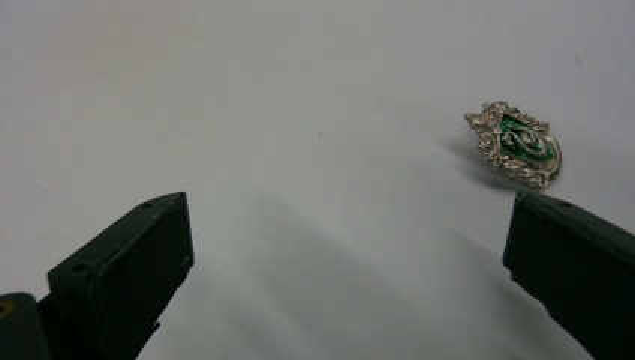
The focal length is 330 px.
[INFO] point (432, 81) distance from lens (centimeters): 16
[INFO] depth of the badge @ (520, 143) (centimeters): 12
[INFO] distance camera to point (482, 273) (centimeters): 11
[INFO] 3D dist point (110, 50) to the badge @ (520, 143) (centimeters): 24
